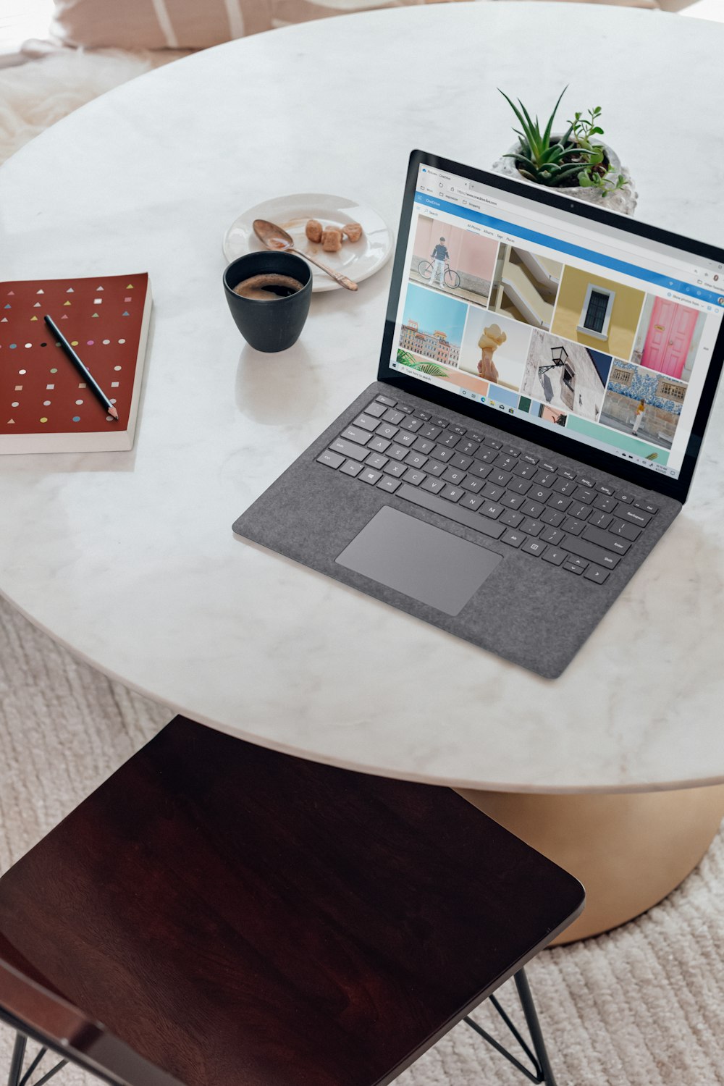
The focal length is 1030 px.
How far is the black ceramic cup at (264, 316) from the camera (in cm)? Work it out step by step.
Opposite edges: (267, 250), (267, 353)
Physical size across the view ≈ 11.2 cm
Size in the image = 353 − 250 = 103 px
Depth = focal length × physical size / size in the image = 1030 × 11.2 / 103 = 112.0 cm
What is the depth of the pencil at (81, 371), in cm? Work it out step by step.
Opposite edges: (44, 316), (117, 421)
Physical size across the view ≈ 13.4 cm
Size in the image = √((117 − 44)² + (421 − 316)²) = 128 px
Depth = focal length × physical size / size in the image = 1030 × 13.4 / 128 = 107.8 cm
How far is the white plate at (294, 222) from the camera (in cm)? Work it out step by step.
Opposite edges: (241, 214), (385, 264)
Physical size across the view ≈ 18.8 cm
Size in the image = √((385 − 241)² + (264 − 214)²) = 152 px
Depth = focal length × physical size / size in the image = 1030 × 18.8 / 152 = 127.4 cm
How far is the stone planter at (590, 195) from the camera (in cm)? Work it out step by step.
Opposite edges: (493, 163), (635, 209)
Physical size across the view ≈ 16.5 cm
Size in the image = √((635 − 493)² + (209 − 163)²) = 149 px
Depth = focal length × physical size / size in the image = 1030 × 16.5 / 149 = 114.1 cm
